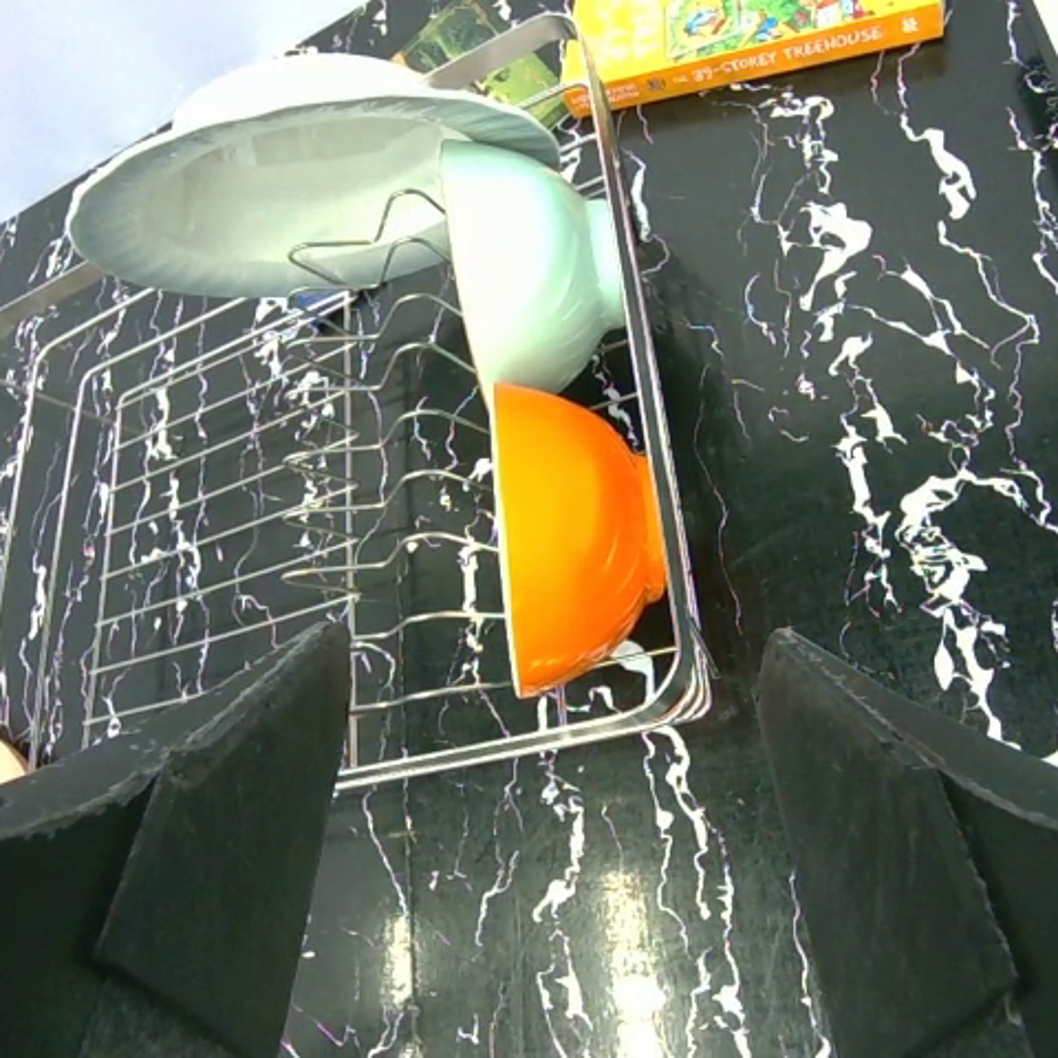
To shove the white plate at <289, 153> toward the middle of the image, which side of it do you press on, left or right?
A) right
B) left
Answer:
B
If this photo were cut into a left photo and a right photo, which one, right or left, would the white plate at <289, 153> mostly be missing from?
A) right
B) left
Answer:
A
